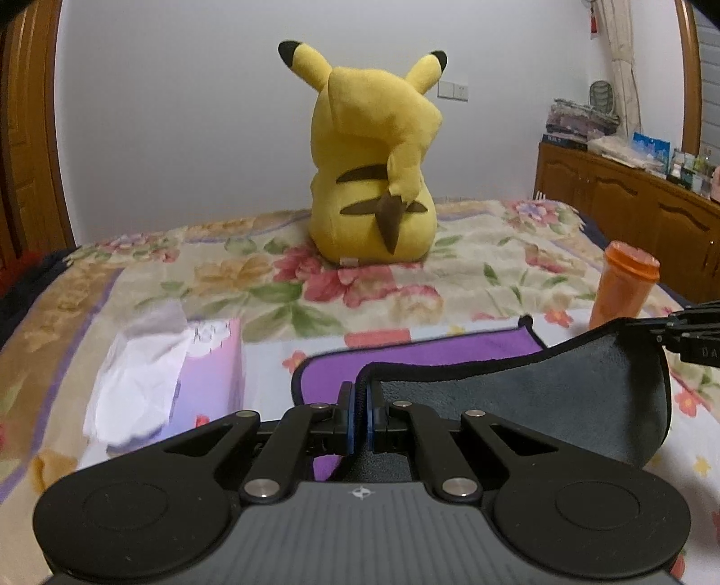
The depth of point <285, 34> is 105 centimetres.
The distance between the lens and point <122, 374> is 20 centimetres.
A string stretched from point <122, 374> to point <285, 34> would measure 152 centimetres.
